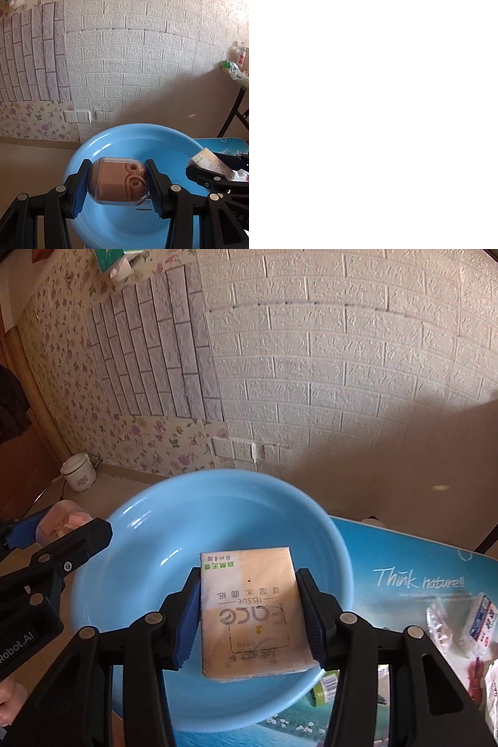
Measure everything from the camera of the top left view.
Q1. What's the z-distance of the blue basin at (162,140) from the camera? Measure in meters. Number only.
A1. 0.27

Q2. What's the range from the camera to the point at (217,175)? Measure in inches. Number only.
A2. 4

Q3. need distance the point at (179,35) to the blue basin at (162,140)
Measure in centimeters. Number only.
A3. 58

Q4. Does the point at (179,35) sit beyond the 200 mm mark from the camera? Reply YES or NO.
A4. YES

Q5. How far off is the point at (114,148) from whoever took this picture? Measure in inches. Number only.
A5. 10

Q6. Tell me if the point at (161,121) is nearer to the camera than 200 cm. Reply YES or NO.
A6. YES

